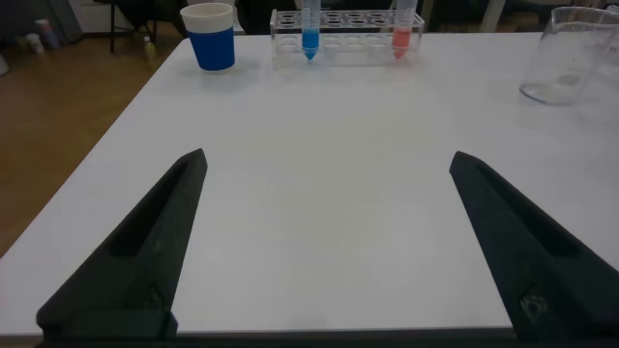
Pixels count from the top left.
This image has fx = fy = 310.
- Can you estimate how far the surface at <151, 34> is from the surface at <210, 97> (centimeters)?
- 252.6 cm
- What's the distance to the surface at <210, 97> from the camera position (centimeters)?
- 44.9 cm
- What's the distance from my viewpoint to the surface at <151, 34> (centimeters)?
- 249.3 cm
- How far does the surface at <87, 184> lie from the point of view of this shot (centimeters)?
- 31.9 cm
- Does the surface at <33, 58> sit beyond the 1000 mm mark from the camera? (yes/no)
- yes
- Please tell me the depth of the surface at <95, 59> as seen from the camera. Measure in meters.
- 2.356 m
